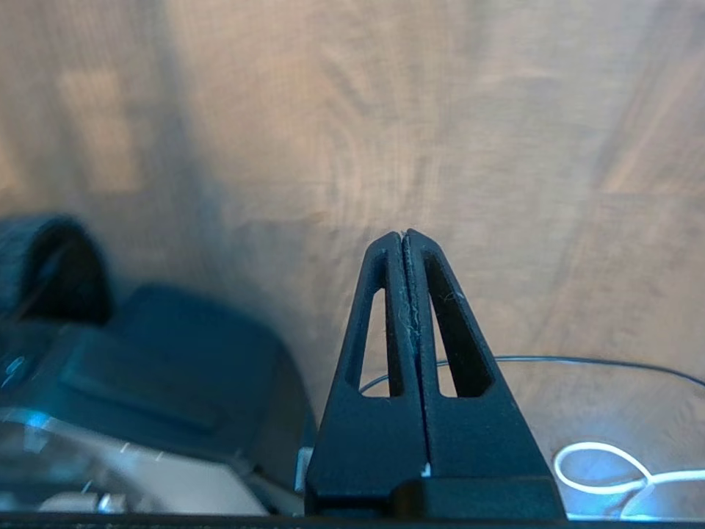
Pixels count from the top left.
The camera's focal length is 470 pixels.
**Question:** From the camera, how far is pixel <50, 111>? Round it.
**Answer:** Around 0.42 m

**Question:** For this image, determine the depth of pixel <136, 68>. Round it.
**Answer:** Around 0.39 m

**Question:** How far off is pixel <7, 43> from whoever took this picture? Round it.
**Answer:** Around 0.39 m

**Question:** Give me the depth of pixel <685, 358>. Round it.
**Answer:** Around 0.58 m

**Question:** Along the optical axis, what's the offset from pixel <335, 22> to pixel <645, 425>? Round it.
**Answer:** Around 0.32 m

**Question:** What depth does the camera see pixel <584, 222> at? Round it.
**Answer:** Around 0.46 m

**Question:** Can you measure pixel <50, 111> to pixel <584, 222>? Round it.
**Answer:** Around 0.50 m

